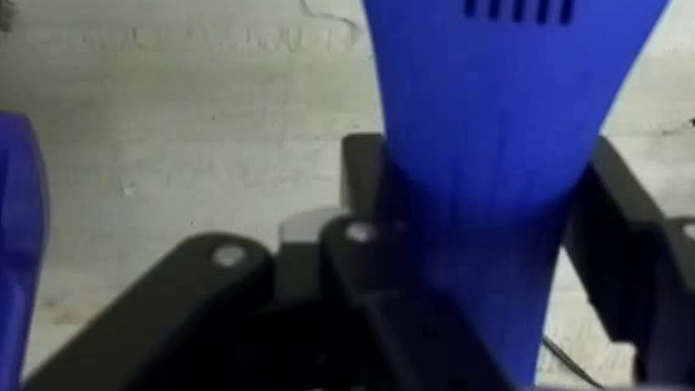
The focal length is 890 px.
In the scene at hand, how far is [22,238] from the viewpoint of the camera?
0.198 meters

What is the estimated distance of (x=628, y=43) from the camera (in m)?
0.137

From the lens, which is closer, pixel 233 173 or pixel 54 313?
pixel 233 173

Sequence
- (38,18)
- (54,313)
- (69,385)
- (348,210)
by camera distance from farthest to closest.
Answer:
1. (54,313)
2. (38,18)
3. (348,210)
4. (69,385)

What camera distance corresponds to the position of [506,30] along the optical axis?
0.130m

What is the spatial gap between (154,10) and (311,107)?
0.213 feet

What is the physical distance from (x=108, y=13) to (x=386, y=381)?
21.2 centimetres

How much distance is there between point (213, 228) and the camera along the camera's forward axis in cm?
33.8

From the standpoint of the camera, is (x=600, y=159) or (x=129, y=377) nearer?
(x=129, y=377)

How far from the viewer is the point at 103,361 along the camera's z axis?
0.099m

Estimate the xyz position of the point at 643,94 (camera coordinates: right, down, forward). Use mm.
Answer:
(108, -37, 327)

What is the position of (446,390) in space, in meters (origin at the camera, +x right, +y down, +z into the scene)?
(0.010, 0.019, 0.091)

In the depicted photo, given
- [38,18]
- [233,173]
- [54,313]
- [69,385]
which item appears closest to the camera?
[69,385]

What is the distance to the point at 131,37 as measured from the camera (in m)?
0.281

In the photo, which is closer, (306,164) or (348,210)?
(348,210)

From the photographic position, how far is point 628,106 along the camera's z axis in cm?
33.1

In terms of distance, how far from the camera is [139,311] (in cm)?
10.8

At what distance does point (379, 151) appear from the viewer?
6.10 inches

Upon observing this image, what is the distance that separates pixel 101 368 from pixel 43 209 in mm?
119

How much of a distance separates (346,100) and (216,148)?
0.162 ft

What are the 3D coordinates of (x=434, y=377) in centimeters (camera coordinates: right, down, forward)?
(0.9, 1.8, 9.2)

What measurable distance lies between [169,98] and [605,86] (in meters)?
0.187
